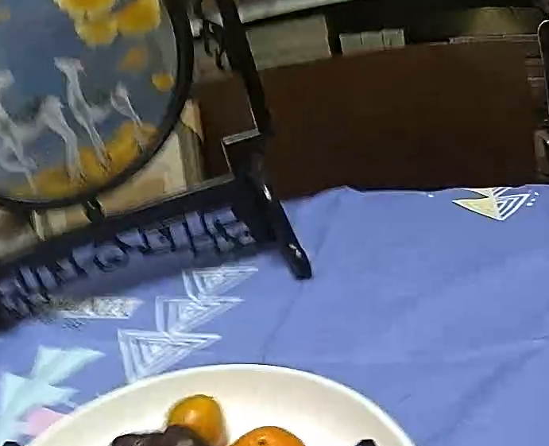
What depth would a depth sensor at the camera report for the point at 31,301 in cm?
50.3 cm
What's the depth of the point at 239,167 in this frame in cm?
51.0 cm
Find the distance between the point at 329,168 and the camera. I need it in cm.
120.7 cm
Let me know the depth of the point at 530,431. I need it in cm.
24.1 cm
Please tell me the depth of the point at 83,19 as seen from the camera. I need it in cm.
42.8 cm
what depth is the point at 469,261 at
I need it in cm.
43.4 cm
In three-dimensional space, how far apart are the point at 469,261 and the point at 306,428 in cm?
24.8 cm
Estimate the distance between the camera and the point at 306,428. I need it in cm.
26.9 cm
